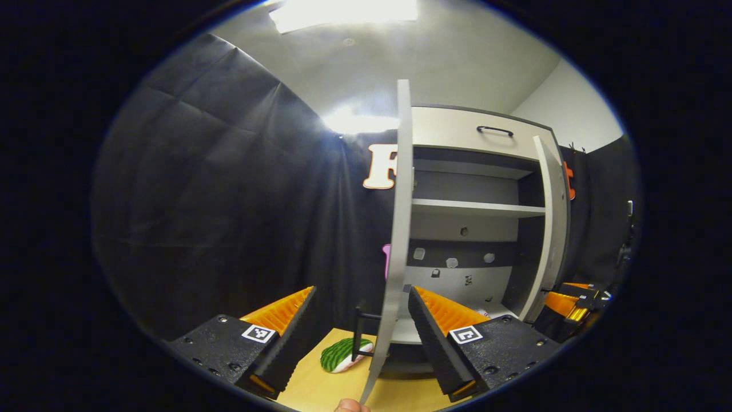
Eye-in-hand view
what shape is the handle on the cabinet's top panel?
It's a slim, slightly curved bar.
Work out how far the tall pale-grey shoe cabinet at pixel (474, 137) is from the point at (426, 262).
roughly 516 millimetres
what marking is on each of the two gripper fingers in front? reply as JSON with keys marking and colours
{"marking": "square fiducial-style tag", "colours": ["black", "white"]}
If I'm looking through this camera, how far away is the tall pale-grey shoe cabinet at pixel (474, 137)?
roughly 390 millimetres
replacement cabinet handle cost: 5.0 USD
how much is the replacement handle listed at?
5.0 USD
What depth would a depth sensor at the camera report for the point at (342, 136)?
roughly 1173 millimetres
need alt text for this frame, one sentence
Wide-angle wrist view of two orange-and-black gripper fingers in front of an open pale cabinet, with black sheeting behind.
